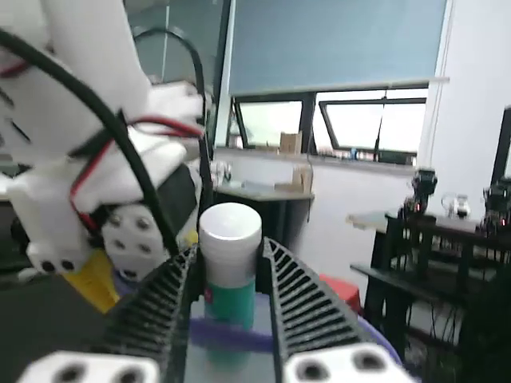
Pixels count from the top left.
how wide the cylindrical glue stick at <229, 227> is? 1.8 centimetres
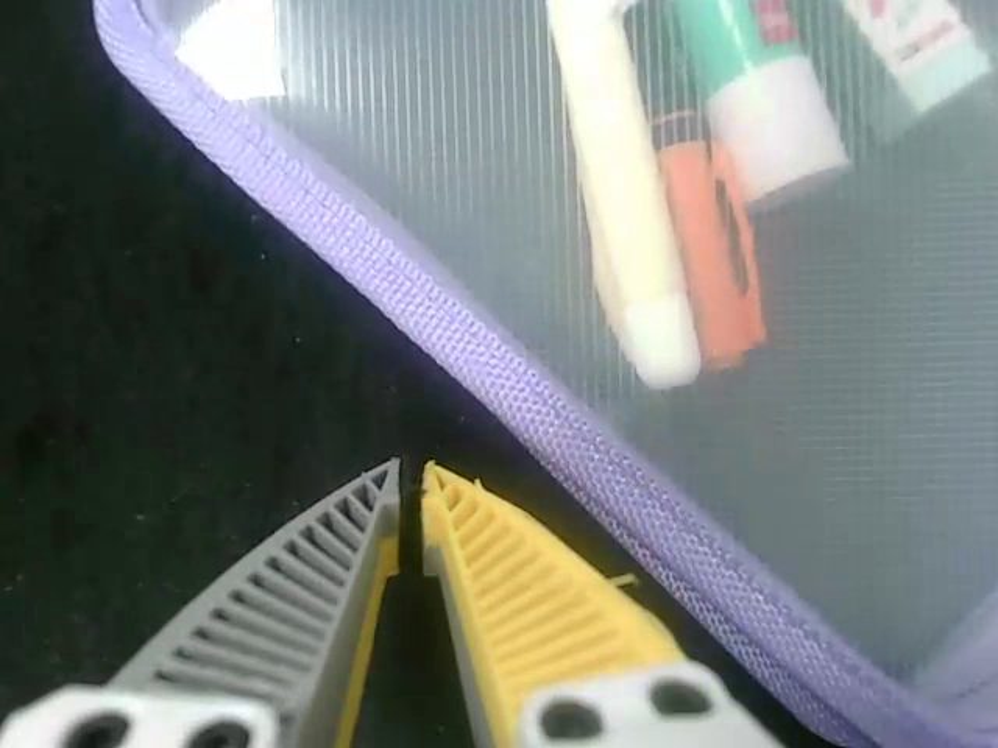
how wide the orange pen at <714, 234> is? 1.5 centimetres
